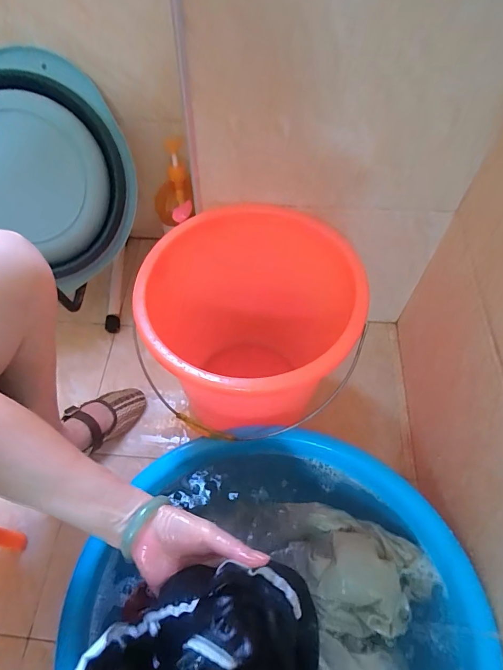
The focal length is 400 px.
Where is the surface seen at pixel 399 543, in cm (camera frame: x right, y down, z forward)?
(19.4, 27.9, 50.7)

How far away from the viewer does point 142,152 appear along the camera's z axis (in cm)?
85.4

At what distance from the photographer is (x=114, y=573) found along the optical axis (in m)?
0.47

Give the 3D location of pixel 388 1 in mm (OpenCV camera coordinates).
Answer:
(159, -390, 537)

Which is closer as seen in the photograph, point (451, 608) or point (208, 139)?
point (451, 608)

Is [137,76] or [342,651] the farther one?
[137,76]

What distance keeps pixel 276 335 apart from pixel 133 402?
30.8cm

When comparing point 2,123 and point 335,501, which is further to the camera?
point 2,123

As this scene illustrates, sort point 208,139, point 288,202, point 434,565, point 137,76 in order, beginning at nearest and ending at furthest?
1. point 434,565
2. point 208,139
3. point 288,202
4. point 137,76

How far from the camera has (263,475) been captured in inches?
22.07

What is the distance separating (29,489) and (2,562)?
0.43 m

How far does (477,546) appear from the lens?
0.51 meters

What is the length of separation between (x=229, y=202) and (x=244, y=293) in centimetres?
17.5

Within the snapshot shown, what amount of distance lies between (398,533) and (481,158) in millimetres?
541

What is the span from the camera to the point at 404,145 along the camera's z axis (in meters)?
0.62

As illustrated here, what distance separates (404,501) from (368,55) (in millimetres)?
552

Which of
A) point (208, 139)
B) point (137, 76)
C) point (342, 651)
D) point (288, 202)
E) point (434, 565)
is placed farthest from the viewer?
point (137, 76)

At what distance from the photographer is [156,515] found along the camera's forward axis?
1.172 ft

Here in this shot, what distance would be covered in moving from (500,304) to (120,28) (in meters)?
0.70

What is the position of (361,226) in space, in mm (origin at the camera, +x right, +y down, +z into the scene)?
(179, -172, 697)

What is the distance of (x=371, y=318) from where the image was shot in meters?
0.88

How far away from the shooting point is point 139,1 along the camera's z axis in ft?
2.16

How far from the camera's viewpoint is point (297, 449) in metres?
0.57
